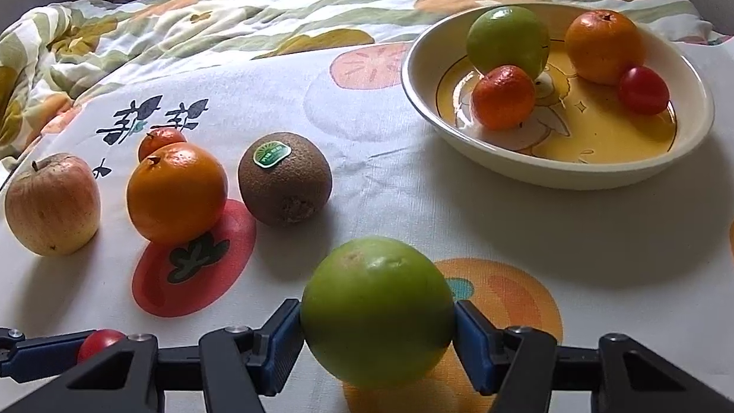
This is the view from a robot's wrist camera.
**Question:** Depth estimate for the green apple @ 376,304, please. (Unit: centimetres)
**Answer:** 11.9 centimetres

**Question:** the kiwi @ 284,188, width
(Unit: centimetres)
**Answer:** 4.8 centimetres

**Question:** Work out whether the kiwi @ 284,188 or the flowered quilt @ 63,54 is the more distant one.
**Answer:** the flowered quilt

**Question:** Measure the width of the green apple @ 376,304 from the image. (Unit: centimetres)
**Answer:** 4.5 centimetres

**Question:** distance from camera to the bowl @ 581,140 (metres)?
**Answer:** 0.238 metres

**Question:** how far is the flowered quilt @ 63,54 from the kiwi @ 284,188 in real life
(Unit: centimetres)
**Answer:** 118.7 centimetres

